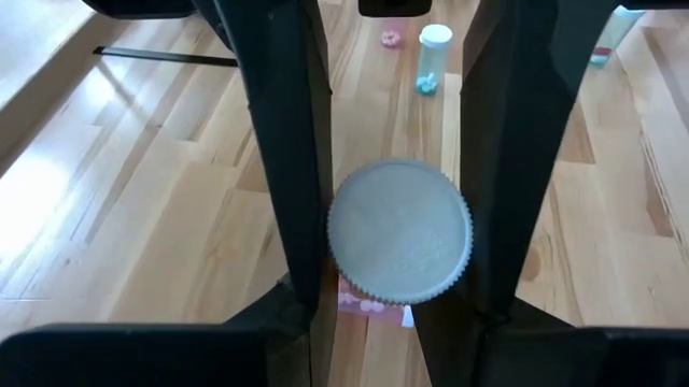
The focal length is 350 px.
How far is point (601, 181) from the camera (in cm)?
29.1
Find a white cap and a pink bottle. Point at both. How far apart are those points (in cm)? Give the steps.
White cap: pixel (436, 32), depth ≈ 30.5 cm
Pink bottle: pixel (393, 31), depth ≈ 40.1 cm
Gap across the image ≈ 5.3 cm
Depth gap = 40.1 - 30.5 = 9.6 cm
Straight-line distance = √(gap across the image² + depth gap²) = √(5.3² + 9.6²) = 11.0 cm
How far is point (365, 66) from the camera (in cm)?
37.6
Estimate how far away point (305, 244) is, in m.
0.07
